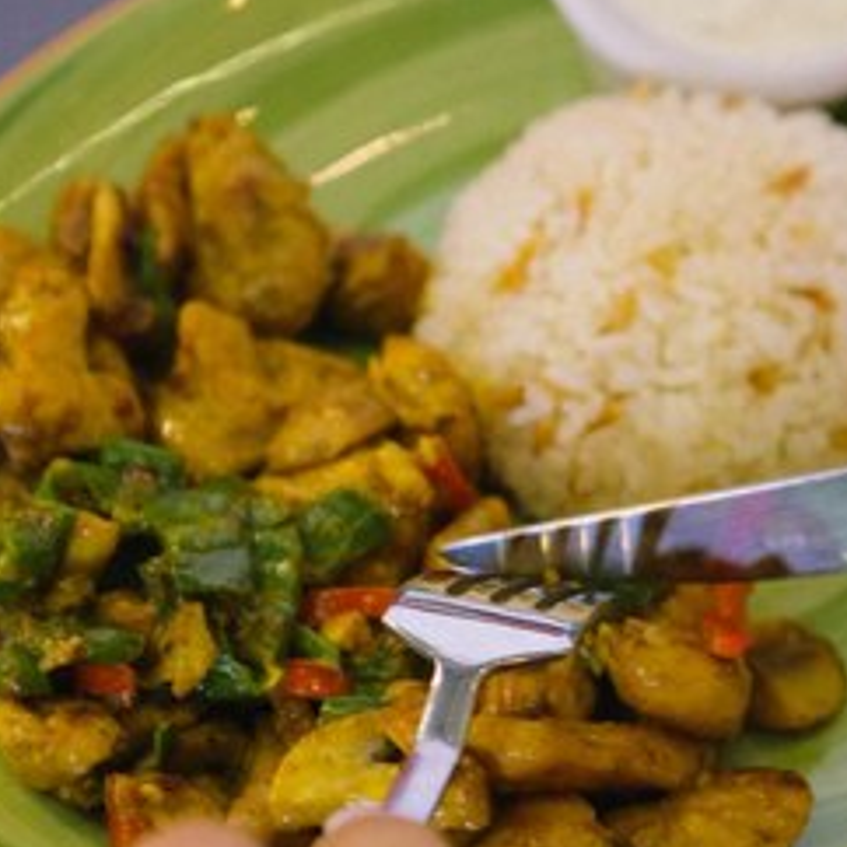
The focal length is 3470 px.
- the metal fork grasp width (mm): 20
- the white sauce bowl vs the chicken piece near [582, 754] closest: chicken piece
- the metal fork distance from viewpoint (mm): 506
- est. distance the chicken piece near [582, 754] to the metal fork near [470, 656] (mm): 22
